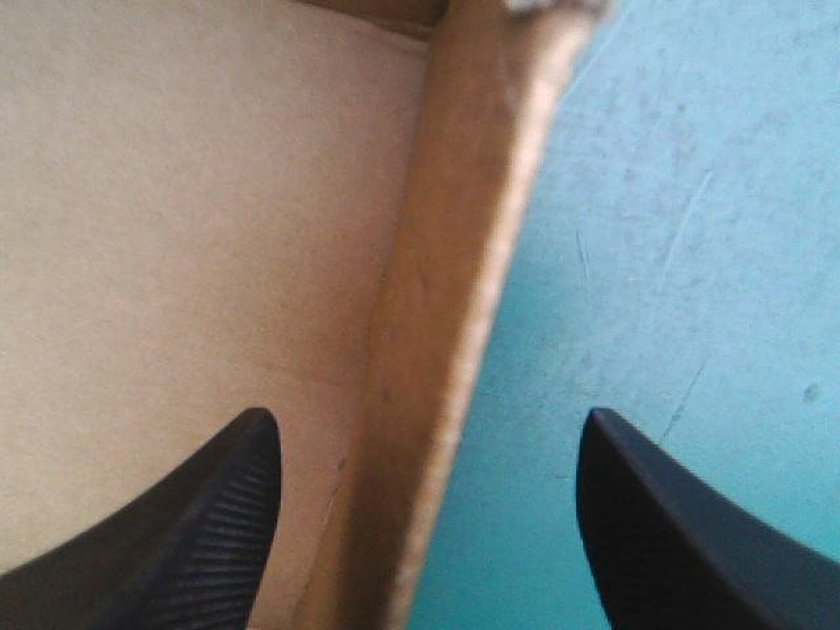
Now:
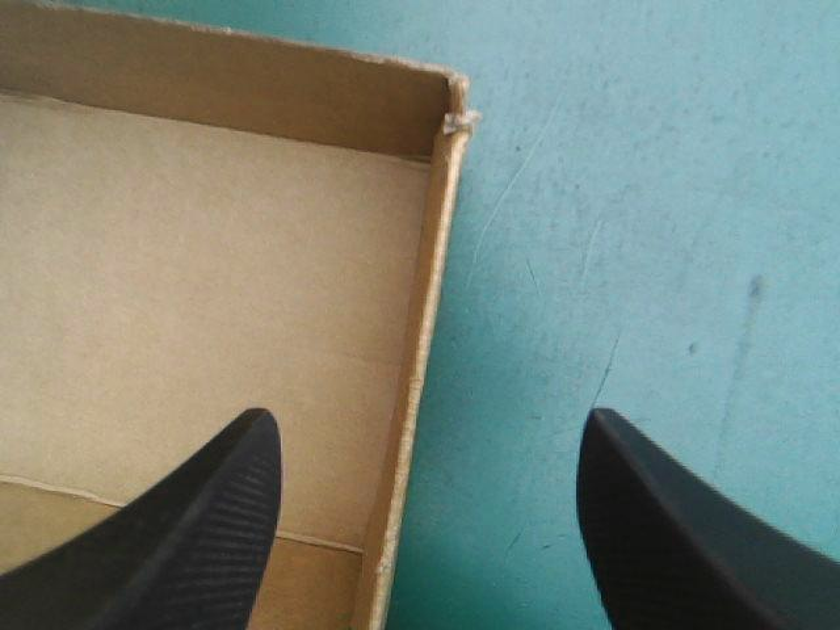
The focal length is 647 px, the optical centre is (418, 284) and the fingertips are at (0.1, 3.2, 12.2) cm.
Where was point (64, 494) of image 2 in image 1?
out of view
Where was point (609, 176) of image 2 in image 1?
[739, 94]
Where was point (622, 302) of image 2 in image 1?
[719, 313]
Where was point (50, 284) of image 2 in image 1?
out of view
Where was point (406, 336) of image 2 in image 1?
[369, 345]
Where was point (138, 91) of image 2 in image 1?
out of view
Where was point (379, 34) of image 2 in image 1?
out of view
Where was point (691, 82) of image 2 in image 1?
out of view
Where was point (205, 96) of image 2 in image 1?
out of view
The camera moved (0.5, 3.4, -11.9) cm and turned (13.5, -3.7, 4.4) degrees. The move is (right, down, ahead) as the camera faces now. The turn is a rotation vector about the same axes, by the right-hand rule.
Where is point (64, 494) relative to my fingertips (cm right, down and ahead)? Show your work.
In image 1: out of view, so can't triangulate
Depth by eye ~ 28.5 cm
Right of the camera ~ -15.4 cm
Down from the camera ~ 9.1 cm
Offset = (right, down, depth) - fingertips = (-15.4, 9.1, 28.5) - (0.1, 3.2, 12.2) = (-15.5, 5.9, 16.3) cm
Would the fingertips close on that exact spot? no
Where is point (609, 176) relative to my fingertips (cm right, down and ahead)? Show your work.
In image 1: (739, 94)
Lens distortion: small
With the camera's turn undone = (739, 94) rotated by (-13.5, 3.7, -4.4) degrees = (767, 223)
Disparity in x = 767 - 609 = 158 px
Pixels from centre = 767 - 418 = 349 px
Depth = (focal length * move right - pixels from centre * move ahead) / disparity = (647 * 0.5 - 349 * (-11.9)) / 158 = (323.5 - (-4153.1)) / 158 = 4476.6 / 158 = 28.3 cm
Right of the camera = (x - centre x) * depth / focal length = (609 - 418) * 28.3 / 647 = 8.4 cm
Down from the camera = (y - centre y) * depth / focal length = (176 - 284) * 28.3 / 647 = -4.7 cm
Offset = (right, down, depth) - fingertips = (8.4, -4.7, 28.3) - (0.1, 3.2, 12.2) = (8.3, -7.9, 16.1) cm
Would the fingertips close on that exact spot? no
